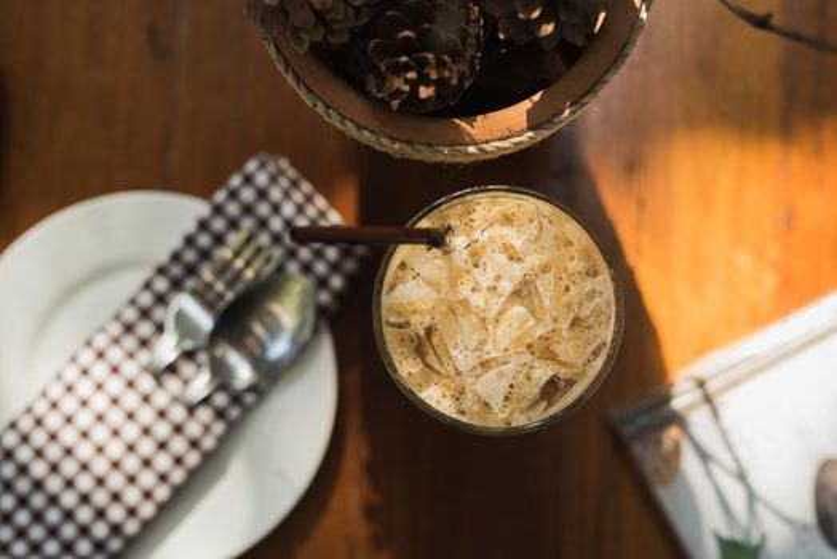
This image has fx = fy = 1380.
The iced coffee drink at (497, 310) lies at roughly 487 mm from the camera.
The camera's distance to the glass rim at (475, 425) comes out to 478 mm.
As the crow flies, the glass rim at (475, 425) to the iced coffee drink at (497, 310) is 41 mm.
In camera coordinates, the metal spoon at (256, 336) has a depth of 538 mm.
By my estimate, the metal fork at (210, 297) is 538 mm from the camera.
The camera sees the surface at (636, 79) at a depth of 554 mm.
